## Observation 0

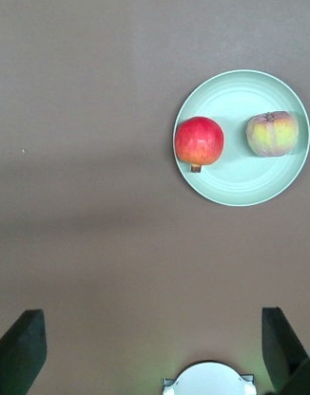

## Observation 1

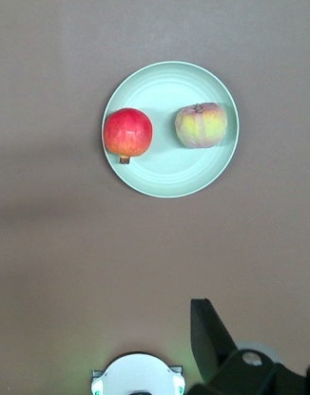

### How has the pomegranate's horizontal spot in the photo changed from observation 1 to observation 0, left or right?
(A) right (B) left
A

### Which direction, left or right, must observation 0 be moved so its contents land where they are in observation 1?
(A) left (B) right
A

